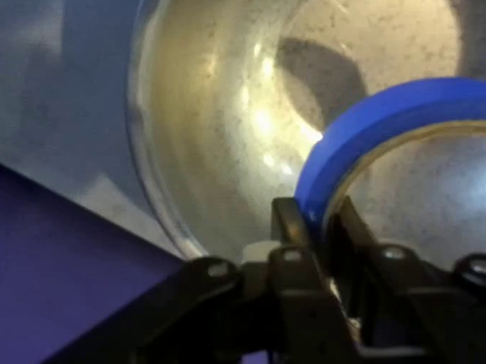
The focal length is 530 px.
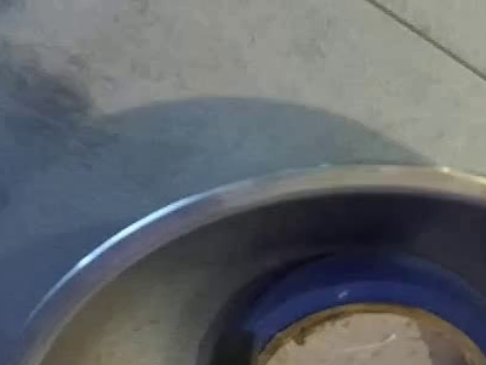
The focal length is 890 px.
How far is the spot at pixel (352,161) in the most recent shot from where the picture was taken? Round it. 27 centimeters
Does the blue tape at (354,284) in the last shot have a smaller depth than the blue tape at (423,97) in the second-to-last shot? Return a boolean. False
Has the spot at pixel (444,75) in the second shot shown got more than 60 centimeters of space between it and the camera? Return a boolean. False
